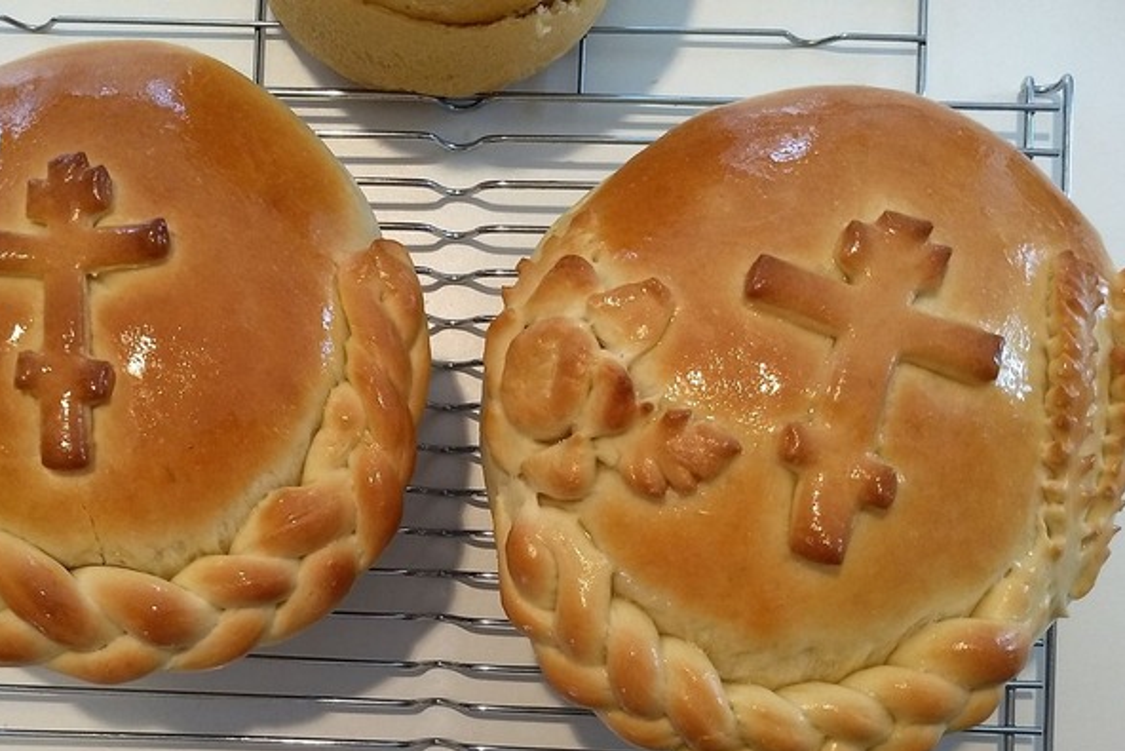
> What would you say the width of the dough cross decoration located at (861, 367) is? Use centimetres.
8.3 cm
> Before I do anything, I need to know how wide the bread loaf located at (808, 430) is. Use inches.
9.0 in
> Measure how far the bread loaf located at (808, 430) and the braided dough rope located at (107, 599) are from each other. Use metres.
0.233 m
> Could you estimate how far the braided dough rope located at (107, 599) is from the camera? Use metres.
0.419 m
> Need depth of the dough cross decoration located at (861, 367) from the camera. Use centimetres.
40.7 cm
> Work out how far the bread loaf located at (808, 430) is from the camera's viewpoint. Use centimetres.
40.3 cm
